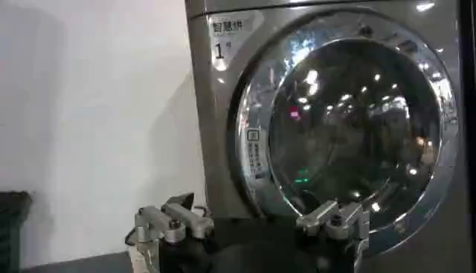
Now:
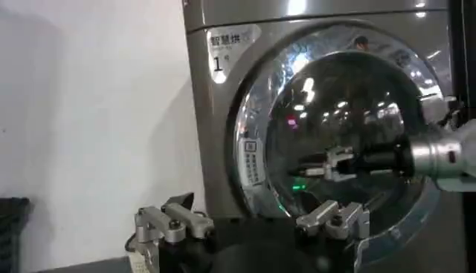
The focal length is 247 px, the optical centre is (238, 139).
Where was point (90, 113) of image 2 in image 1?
[90, 107]
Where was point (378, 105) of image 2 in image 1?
[383, 98]
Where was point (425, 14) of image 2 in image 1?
[433, 4]
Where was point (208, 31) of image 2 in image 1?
[210, 17]
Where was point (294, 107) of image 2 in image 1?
[297, 99]
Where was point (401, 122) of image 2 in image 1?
[408, 116]
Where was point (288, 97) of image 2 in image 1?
[292, 86]
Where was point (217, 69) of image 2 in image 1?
[219, 56]
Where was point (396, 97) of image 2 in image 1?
[404, 90]
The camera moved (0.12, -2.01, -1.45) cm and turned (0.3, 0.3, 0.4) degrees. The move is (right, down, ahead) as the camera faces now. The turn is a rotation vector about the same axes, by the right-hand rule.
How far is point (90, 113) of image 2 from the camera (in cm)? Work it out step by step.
Match in image 1: (90, 107)
Lens distortion: small
Without the rotation = (90, 107) rotated by (-0.3, -0.3, -0.4) degrees = (88, 109)
Parallax in y = 109 - 113 = -4 px, too small to triangulate
Depth by eye ≈ 136.9 cm
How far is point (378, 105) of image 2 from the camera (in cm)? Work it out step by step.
Match in image 1: (383, 98)
Lens distortion: small
Without the rotation = (383, 98) rotated by (-0.3, -0.3, -0.4) degrees = (381, 98)
Parallax in y = 98 - 105 = -7 px, too small to triangulate
Depth by eye ≈ 61.9 cm
